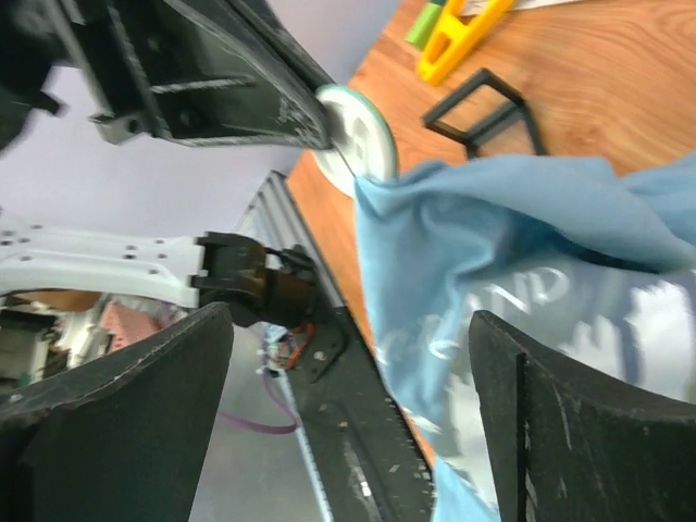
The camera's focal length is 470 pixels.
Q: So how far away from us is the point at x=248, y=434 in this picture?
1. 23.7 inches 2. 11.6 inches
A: 1
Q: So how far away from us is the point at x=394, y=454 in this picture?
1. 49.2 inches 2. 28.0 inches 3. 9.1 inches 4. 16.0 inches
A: 4
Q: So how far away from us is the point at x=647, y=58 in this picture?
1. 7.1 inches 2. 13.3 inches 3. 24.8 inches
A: 2
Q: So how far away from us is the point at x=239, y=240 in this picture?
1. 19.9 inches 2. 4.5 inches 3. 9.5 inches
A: 1
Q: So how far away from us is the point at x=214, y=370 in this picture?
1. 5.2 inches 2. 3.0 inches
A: 1
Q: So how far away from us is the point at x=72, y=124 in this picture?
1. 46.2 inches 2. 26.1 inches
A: 2
